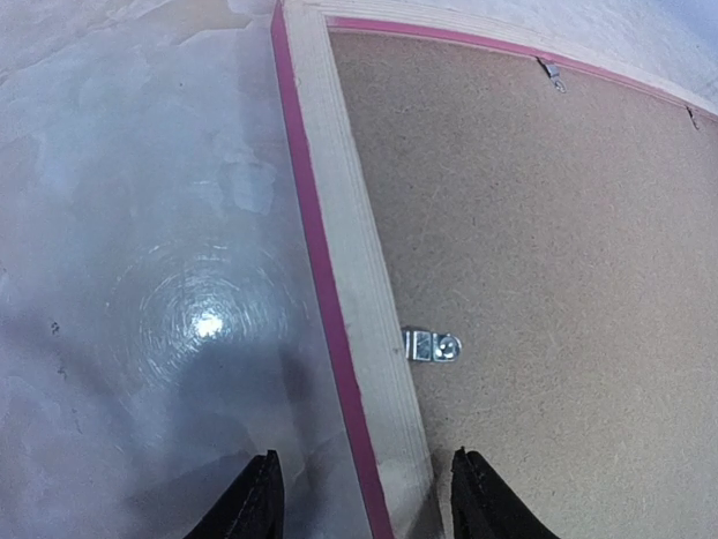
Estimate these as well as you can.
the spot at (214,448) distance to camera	9.5 cm.
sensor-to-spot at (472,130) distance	13.5 cm.
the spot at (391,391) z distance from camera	9.5 cm.
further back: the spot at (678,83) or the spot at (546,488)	The spot at (678,83).
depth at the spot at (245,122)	12.1 cm.
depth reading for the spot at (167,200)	10.7 cm.
